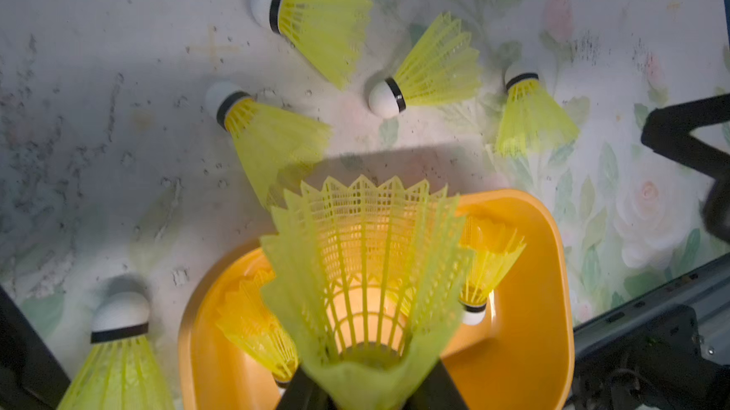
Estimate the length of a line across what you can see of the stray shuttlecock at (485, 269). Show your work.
Physical size ~ 8.1 cm
Edges: (469, 325), (499, 222)
Size in the image = sqrt((499 - 469)**2 + (325 - 222)**2) = 107 px
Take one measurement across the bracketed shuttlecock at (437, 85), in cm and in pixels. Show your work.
Physical size ~ 5.0 cm
Edges: (406, 57), (456, 102)
Size in the image = sqrt((456 - 406)**2 + (102 - 57)**2) = 67 px
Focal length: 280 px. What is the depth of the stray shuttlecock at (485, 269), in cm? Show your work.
Distance = focal length * physical size / size in the image = 280 * 8.1 / 107 = 21.2 cm
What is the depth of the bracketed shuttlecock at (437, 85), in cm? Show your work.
Distance = focal length * physical size / size in the image = 280 * 5.0 / 67 = 20.9 cm
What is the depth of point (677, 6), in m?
0.355
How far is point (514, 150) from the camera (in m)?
0.263
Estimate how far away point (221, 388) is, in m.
0.166
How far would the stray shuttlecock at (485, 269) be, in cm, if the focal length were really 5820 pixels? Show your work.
Distance = focal length * physical size / size in the image = 5820 * 8.1 / 107 = 440.6 cm
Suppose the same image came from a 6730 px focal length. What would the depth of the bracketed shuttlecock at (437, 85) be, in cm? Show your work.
Distance = focal length * physical size / size in the image = 6730 * 5.0 / 67 = 502.2 cm
